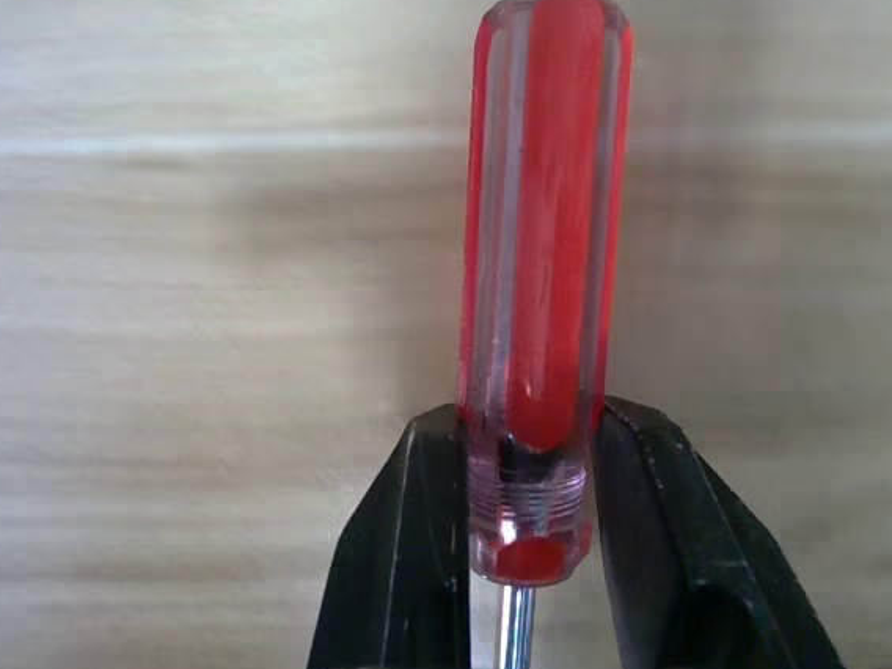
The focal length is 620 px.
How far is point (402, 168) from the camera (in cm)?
11.0
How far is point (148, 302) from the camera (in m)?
0.12
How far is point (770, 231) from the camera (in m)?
0.11
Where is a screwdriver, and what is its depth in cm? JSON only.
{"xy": [553, 51], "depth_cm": 8.2}
